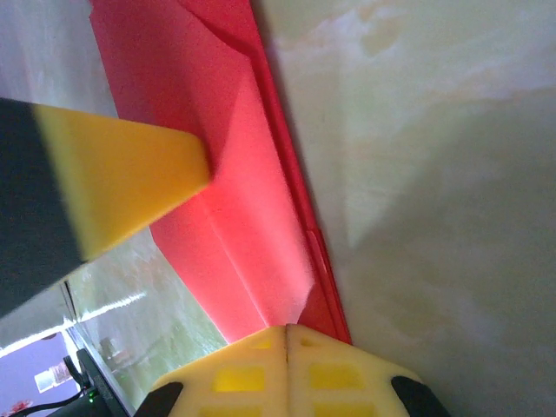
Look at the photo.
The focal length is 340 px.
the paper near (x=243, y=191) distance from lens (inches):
3.6
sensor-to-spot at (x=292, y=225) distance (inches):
3.1
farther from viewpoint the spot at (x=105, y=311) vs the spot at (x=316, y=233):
spot at (x=105, y=311)
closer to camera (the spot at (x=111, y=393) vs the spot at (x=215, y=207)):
spot at (x=215, y=207)
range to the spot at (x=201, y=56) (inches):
3.4
